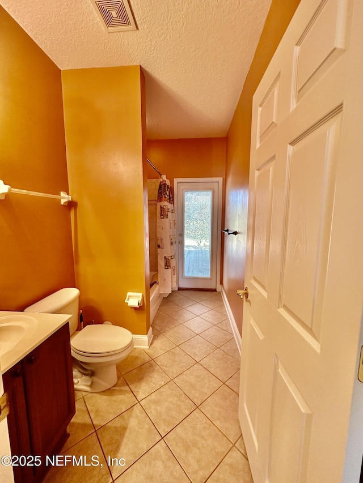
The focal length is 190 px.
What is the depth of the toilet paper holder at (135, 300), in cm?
184.4
